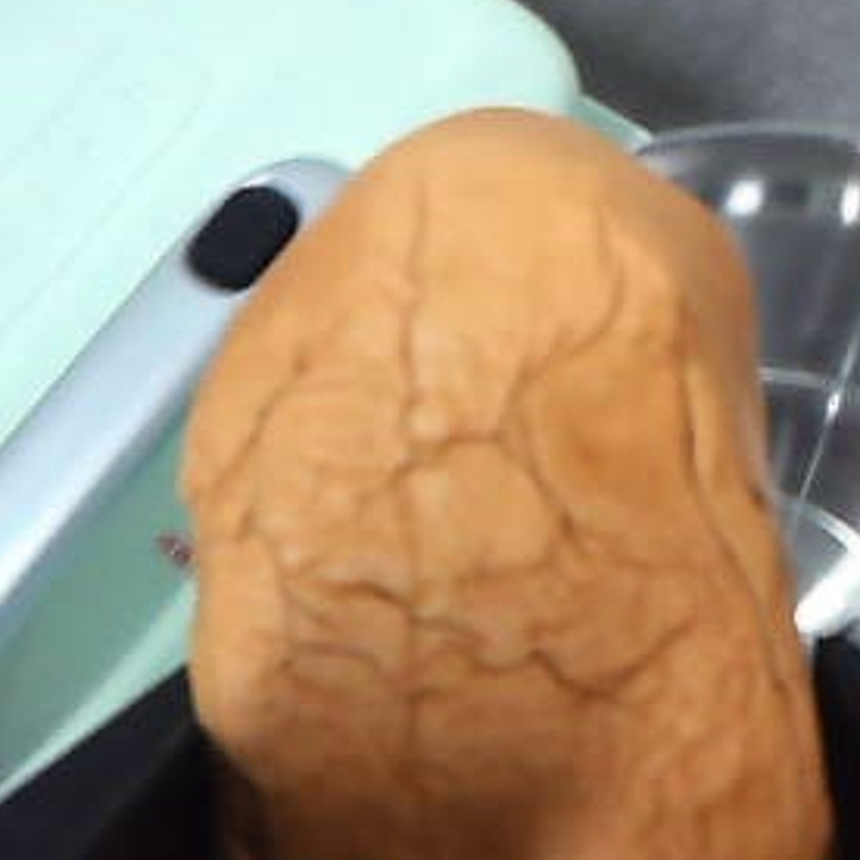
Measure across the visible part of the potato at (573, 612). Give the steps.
Actual size: about 4.6 cm
Endpoints: (192, 674), (785, 579)
Size in pixels = sqrt((785 - 192)^2 + (674 - 579)^2) = 601 px
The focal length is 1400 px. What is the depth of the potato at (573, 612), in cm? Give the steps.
Distance = focal length * actual size / size in pixels = 1400 * 4.6 / 601 = 10.7 cm
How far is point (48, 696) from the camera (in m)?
0.263
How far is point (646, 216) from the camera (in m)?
0.117
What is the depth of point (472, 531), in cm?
10.3
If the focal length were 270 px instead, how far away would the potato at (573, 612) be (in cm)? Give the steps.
Distance = focal length * actual size / size in pixels = 270 * 4.6 / 601 = 2.1 cm
